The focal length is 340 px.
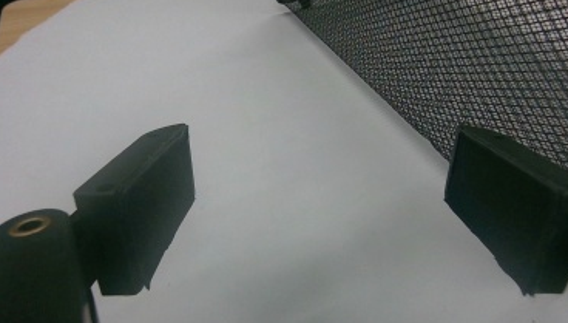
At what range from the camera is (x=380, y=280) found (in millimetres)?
153

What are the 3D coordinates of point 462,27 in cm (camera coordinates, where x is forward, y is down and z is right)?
(30.5, -12.7, 16.9)

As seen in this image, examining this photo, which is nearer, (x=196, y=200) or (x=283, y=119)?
(x=196, y=200)

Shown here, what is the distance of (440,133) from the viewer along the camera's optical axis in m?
0.213

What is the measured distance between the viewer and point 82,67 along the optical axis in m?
0.281

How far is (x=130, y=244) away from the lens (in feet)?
0.243

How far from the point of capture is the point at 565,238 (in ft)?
0.217

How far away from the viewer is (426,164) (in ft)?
0.653

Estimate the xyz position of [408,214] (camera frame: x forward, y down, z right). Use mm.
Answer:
(176, 28, 66)

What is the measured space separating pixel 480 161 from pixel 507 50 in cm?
26.1

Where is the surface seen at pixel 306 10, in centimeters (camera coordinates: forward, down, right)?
(33.3, -15.3, 2.3)

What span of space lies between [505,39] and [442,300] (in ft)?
0.864

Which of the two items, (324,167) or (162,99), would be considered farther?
(162,99)

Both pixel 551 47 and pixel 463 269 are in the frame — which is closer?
pixel 463 269

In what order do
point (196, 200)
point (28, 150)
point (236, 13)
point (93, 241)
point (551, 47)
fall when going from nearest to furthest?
point (93, 241) → point (196, 200) → point (28, 150) → point (551, 47) → point (236, 13)

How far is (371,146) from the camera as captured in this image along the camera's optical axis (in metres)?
0.211

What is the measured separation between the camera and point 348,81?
0.260 metres

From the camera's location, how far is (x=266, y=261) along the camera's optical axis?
0.161 metres

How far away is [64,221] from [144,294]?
0.323ft

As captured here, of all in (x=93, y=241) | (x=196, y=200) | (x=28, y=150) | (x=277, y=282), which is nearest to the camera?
(x=93, y=241)

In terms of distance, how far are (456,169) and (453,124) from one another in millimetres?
141

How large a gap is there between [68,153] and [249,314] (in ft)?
0.506

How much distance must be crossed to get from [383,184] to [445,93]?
0.339 ft
